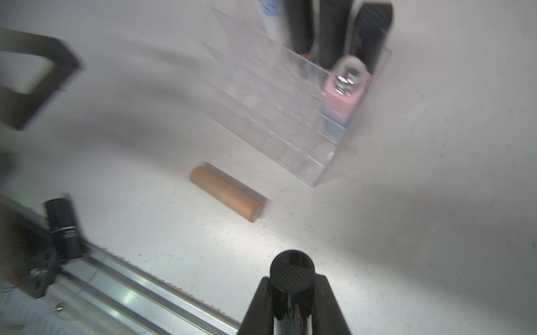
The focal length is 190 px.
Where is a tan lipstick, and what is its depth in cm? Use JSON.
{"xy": [228, 193], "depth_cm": 19.6}
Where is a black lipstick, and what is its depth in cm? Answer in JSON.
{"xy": [292, 271], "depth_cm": 8.4}
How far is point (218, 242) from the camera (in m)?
0.21
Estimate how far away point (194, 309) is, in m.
0.21
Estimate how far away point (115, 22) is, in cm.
26.2
